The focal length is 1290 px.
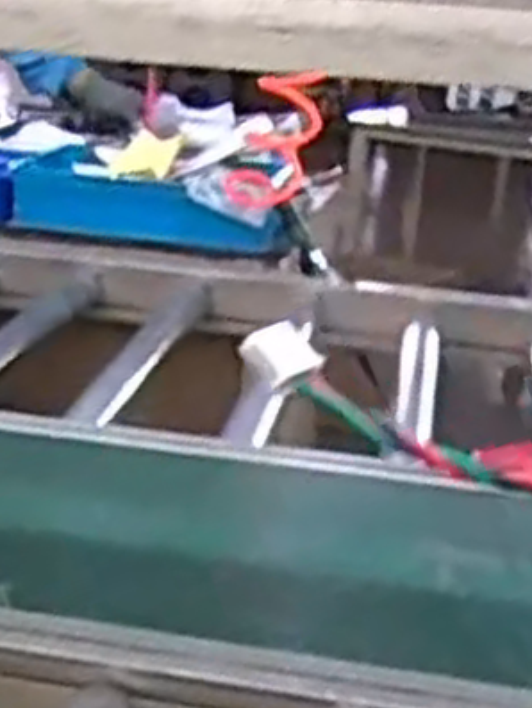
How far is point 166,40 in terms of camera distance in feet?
2.274

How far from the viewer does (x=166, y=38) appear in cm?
69.3

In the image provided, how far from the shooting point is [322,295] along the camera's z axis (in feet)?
5.522

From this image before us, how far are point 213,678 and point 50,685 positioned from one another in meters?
0.102

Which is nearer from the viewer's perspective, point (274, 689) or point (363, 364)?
point (274, 689)

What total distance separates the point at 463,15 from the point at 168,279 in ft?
3.808

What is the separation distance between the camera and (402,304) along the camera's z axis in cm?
168.6

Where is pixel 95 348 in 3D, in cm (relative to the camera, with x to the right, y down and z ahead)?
(-22.3, -0.6, 167.8)

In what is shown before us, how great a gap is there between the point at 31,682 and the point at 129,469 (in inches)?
12.38

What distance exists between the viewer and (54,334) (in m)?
1.588

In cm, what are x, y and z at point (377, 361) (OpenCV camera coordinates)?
(15.1, 1.1, 177.4)

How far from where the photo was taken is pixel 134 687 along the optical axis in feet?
2.466

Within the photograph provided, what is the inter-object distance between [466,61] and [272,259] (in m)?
1.125

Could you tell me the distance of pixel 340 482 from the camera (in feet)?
3.397

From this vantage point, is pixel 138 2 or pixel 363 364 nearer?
pixel 138 2

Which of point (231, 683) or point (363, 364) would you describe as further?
point (363, 364)

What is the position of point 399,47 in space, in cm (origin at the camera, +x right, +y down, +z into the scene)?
(6.7, -15.6, 67.5)

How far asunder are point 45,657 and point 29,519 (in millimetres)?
266

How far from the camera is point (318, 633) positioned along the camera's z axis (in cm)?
81.5

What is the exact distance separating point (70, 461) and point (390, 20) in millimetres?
525

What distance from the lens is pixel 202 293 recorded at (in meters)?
1.677
